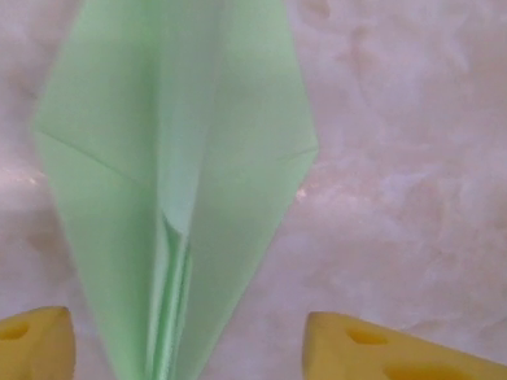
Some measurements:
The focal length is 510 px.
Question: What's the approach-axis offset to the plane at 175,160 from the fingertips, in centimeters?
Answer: The plane at 175,160 is 10.6 centimeters ahead.

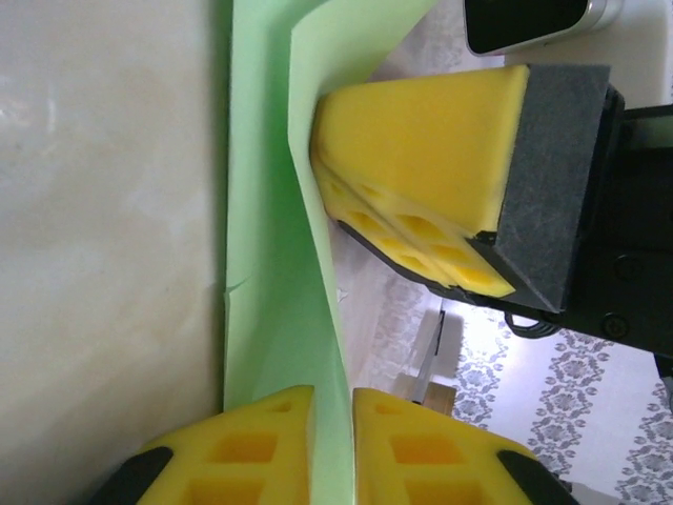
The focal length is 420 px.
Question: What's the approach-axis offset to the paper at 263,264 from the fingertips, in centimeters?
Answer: The paper at 263,264 is 0.6 centimeters ahead.

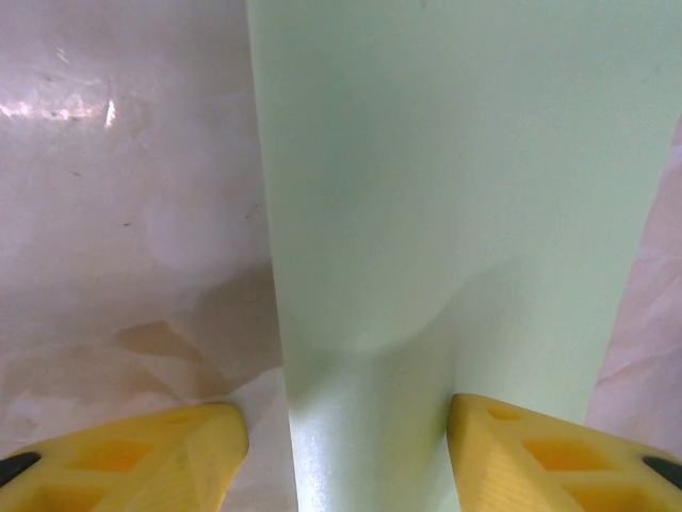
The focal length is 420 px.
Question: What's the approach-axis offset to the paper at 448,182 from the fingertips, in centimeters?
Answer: The paper at 448,182 is 0.5 centimeters ahead.

